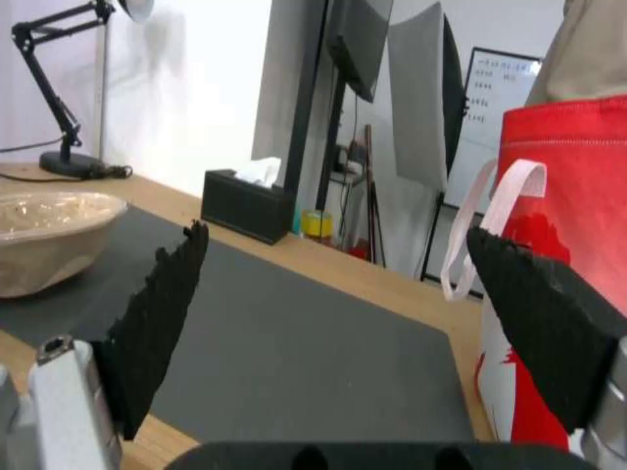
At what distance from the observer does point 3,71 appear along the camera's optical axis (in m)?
1.04

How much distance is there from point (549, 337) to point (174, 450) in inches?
11.48

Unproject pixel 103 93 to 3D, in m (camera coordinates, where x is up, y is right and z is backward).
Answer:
(0.358, -0.684, -1.010)

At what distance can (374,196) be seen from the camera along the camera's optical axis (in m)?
2.96

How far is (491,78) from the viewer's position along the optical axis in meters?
2.38

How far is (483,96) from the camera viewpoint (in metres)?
2.41

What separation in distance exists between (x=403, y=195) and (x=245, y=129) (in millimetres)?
2456

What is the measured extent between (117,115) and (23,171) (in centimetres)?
32.7

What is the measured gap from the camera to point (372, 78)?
1.36 metres

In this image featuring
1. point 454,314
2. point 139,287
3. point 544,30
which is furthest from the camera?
point 544,30

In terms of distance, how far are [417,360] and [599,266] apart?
0.30 metres

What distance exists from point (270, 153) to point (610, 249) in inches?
35.40

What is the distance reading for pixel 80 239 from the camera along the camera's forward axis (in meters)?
0.39

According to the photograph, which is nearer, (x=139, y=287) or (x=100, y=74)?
(x=139, y=287)

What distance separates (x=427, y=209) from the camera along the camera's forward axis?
10.046 ft

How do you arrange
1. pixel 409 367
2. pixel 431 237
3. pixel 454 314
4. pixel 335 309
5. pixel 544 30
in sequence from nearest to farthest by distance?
pixel 409 367
pixel 335 309
pixel 454 314
pixel 431 237
pixel 544 30

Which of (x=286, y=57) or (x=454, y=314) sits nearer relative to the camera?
(x=454, y=314)

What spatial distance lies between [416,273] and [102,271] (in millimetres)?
3003

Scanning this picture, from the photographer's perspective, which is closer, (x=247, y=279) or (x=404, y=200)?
(x=247, y=279)

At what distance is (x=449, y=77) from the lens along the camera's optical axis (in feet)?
5.34

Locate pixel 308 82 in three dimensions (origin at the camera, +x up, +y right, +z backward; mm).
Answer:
(364, -23, -970)

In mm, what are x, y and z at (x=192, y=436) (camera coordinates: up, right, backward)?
(-135, -114, -293)

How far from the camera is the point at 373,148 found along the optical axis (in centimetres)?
312.8
